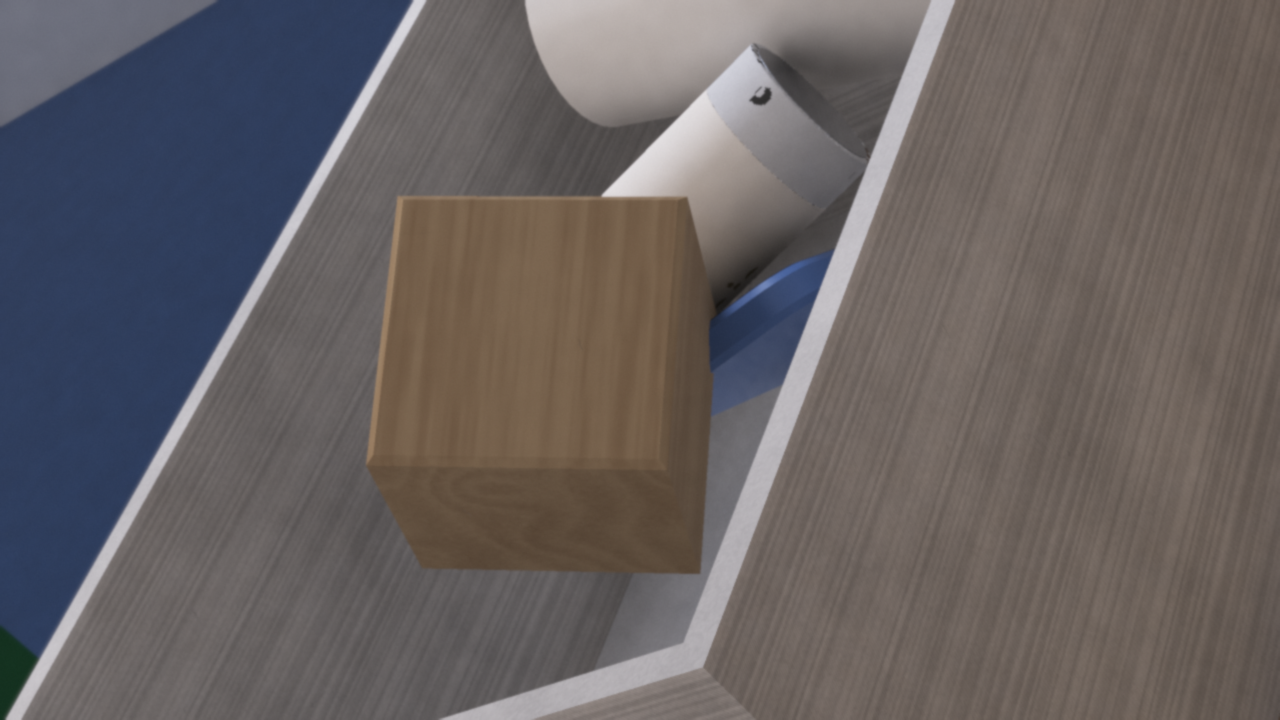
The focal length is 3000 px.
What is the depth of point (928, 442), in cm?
46.7
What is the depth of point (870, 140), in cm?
73.9
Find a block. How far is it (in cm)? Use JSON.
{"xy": [545, 383], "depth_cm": 52.0}
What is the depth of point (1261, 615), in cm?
52.4
